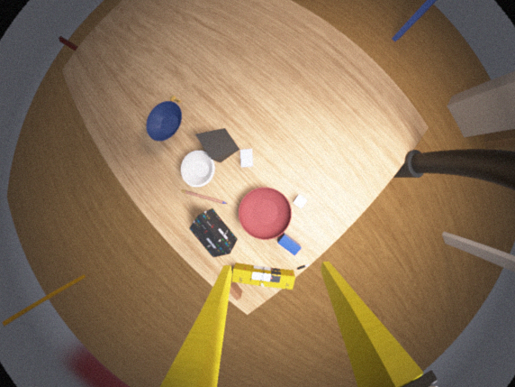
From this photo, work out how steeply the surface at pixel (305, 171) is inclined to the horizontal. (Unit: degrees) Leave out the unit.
0

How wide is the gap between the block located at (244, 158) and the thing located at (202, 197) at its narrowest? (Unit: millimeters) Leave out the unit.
100

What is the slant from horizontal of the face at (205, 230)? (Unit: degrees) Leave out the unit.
48

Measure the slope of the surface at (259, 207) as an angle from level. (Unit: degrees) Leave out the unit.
1

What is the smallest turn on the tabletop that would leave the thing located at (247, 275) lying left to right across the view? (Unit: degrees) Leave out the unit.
8

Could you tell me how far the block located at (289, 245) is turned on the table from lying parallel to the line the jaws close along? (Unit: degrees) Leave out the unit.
39

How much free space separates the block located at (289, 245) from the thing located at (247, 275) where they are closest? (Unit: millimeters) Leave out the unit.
55

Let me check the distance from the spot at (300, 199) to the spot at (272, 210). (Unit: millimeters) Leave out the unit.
79

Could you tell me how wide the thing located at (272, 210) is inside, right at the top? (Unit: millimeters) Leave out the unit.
128

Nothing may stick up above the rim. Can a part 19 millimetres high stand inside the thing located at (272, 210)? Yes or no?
yes

